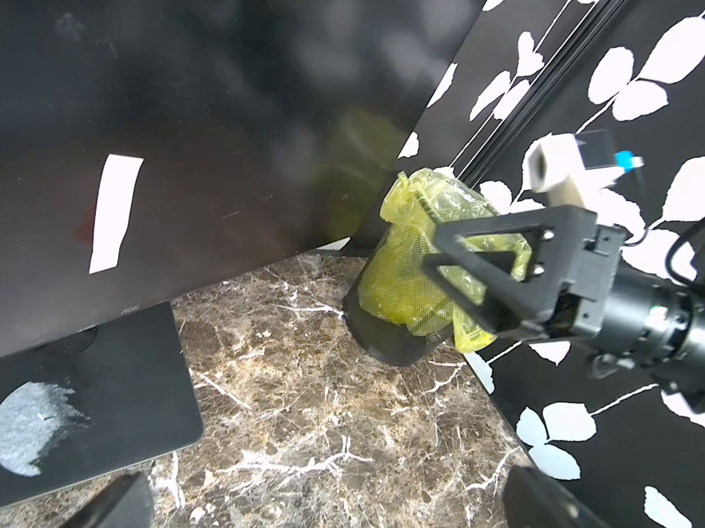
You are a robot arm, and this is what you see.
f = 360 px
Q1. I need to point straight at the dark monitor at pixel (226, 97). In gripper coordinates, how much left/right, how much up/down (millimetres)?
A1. 58 to the left, 84 up

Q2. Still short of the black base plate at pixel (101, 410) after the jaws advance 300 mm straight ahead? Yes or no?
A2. No

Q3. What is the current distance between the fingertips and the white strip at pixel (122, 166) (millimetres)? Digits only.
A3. 197

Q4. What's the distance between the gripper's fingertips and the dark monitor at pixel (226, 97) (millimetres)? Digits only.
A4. 210

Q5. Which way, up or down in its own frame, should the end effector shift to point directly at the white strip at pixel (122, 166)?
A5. up

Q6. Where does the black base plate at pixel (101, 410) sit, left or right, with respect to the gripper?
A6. left

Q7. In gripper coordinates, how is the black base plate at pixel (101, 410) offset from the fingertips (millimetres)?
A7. 242 to the left, 207 down, 234 forward

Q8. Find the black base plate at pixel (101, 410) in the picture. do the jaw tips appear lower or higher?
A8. Lower

